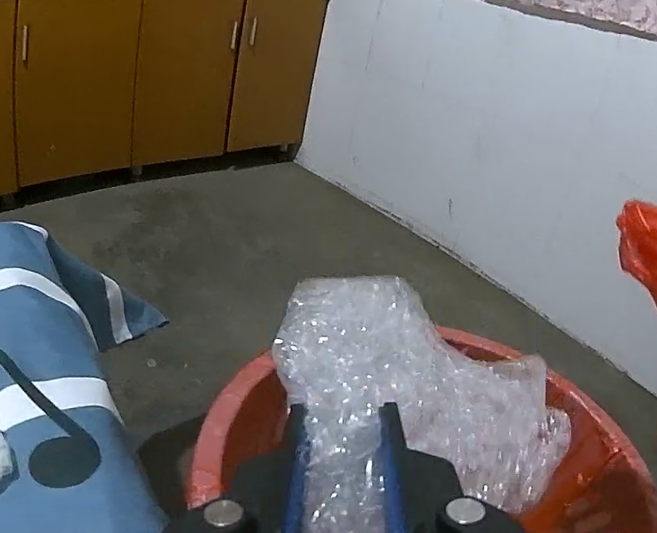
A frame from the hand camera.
So how far away from us is the spot at pixel 142,169 in this picture, in m? Return JSON.

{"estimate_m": 1.78}

What's the depth of the spot at pixel 442,475 in this frame, in m? Return JSON.

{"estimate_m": 0.08}

depth from camera for the spot at pixel 618,174
Use m. Return JSON.

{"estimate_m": 1.10}

Would you say the spot at pixel 218,317 sits under 0.7 metres away from the camera? Return JSON.

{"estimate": false}

Please estimate how far the spot at pixel 119,147 lies from the spot at pixel 218,317. Use m. Return JSON.

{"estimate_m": 0.82}

